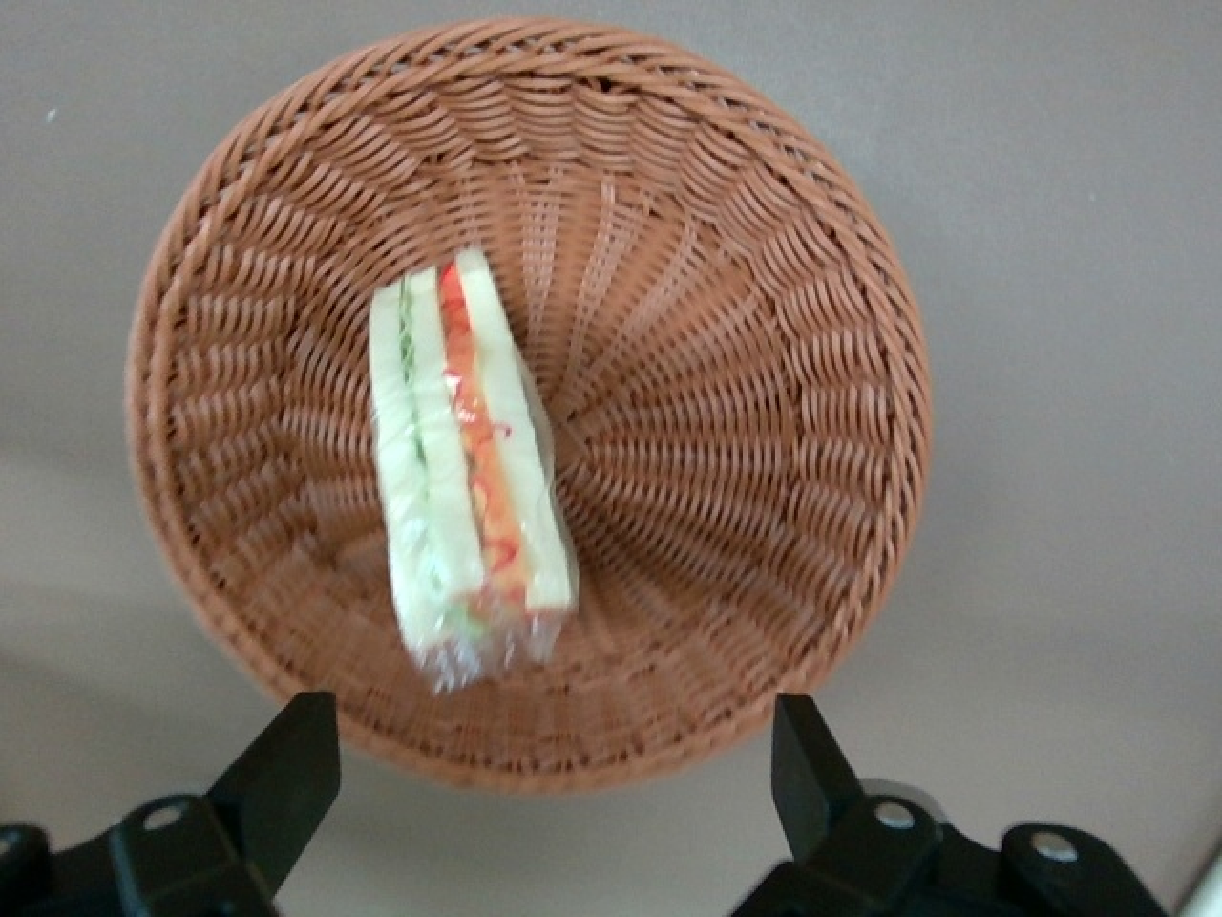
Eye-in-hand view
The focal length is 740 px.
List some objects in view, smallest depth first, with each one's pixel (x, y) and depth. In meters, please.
- wrapped sandwich: [484, 568], 0.210 m
- brown wicker basket: [720, 335], 0.301 m

